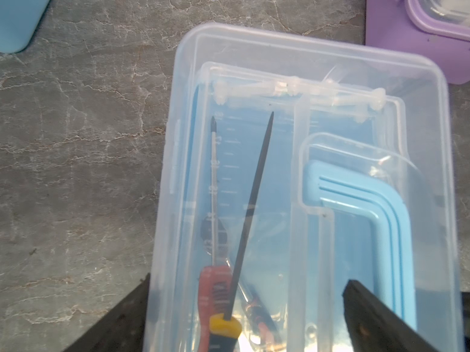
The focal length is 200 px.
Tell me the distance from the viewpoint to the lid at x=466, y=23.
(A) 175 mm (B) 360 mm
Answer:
A
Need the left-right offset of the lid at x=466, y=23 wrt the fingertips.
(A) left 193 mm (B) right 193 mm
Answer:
B
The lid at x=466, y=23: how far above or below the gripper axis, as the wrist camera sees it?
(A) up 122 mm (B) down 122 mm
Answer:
A
